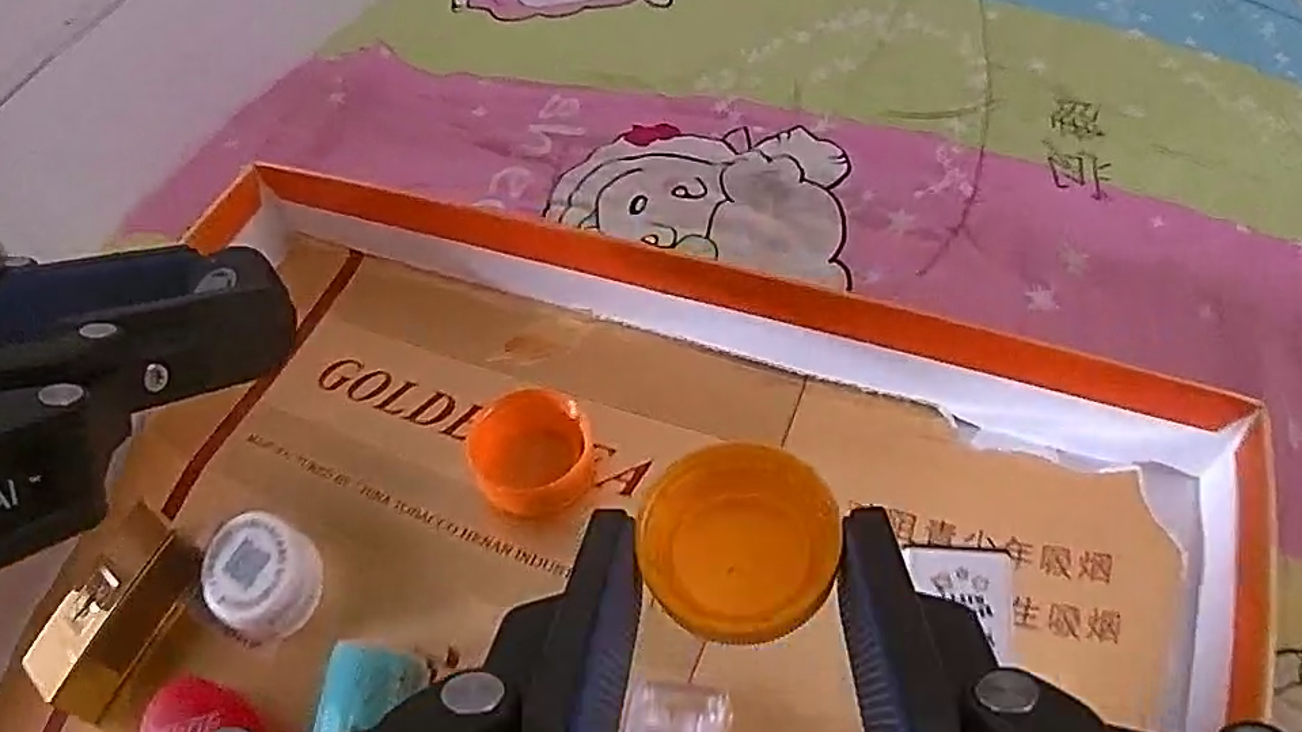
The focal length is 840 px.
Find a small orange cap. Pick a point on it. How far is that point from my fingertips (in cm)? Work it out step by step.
Where the fingertips would meet: at (750, 548), depth: about 12.9 cm
Small orange cap: at (530, 450), depth: about 19.8 cm
Forward = object depth - fingertip depth = 19.8 - 12.9 = 6.9 cm
Right of the fingertips: about -5.3 cm
Down from the fingertips: about -0.4 cm
Distance = sqrt(forward^2 + right^2 + down^2) = sqrt(6.9^2 + (-5.3)^2 + (-0.4)^2) = 8.7 cm
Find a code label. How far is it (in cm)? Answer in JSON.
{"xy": [261, 572], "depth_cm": 16.2}
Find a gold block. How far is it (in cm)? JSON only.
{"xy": [102, 626], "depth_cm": 14.6}
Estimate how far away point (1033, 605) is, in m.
0.17
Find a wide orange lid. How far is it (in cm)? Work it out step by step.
Position in the image: (743, 541)
Opposite edges: (738, 440), (738, 645)
Span in the image = 645 - 440 = 205 px
Physical span: about 3.0 cm
Distance from the camera = focal length * physical span / span in the image = 840 * 3.0 / 205 = 12.3 cm
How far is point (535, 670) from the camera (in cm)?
8.3
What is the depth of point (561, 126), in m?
0.29
